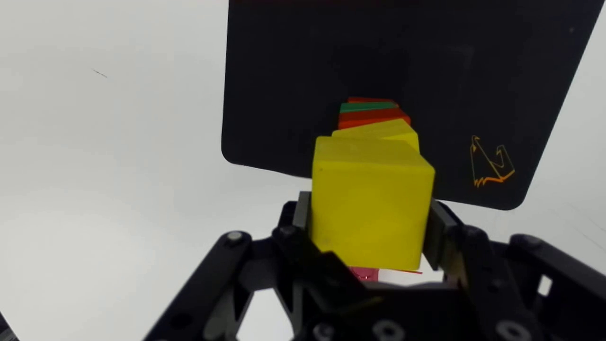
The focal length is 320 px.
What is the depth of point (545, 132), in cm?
35.6
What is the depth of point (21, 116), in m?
0.44
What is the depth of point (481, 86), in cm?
34.9
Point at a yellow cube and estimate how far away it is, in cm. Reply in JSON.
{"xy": [373, 174], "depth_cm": 14.1}
